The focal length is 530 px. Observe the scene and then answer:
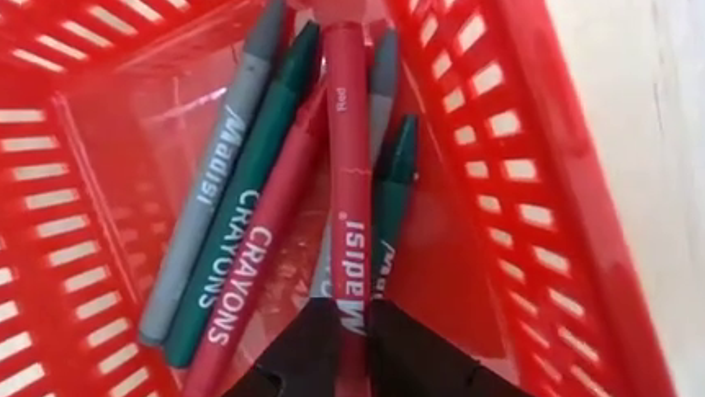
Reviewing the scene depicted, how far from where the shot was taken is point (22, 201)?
4.52 inches

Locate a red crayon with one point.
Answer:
(345,146)

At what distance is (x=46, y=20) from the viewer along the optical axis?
10.6 cm

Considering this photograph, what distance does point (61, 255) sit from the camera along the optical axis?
120mm

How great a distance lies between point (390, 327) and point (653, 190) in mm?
67

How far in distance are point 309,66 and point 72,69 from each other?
59mm

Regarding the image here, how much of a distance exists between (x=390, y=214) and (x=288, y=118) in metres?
0.032

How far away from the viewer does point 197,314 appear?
0.414 ft

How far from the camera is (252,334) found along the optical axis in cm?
13.3

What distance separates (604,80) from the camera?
11.7cm

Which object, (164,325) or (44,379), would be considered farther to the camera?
(164,325)

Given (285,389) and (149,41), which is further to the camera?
(149,41)

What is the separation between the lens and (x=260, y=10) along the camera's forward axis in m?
0.122

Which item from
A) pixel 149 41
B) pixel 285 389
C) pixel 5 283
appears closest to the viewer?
pixel 285 389

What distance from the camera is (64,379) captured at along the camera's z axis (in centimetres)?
11.0

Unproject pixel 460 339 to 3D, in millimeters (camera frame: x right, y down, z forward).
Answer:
(25, 33, 125)

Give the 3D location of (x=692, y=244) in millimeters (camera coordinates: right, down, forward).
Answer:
(71, 10, 118)

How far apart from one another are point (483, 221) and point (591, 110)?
3.3 centimetres
